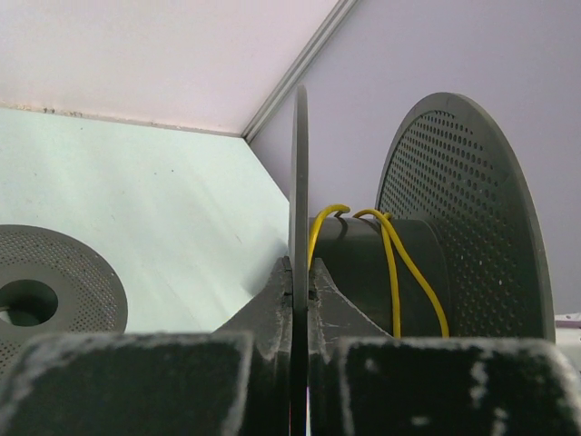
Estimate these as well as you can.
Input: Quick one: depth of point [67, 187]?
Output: 612 mm
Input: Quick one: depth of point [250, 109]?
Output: 1051 mm
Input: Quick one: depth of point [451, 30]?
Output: 798 mm
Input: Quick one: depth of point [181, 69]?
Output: 812 mm
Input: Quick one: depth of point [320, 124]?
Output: 1005 mm
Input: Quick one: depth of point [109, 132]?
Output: 757 mm
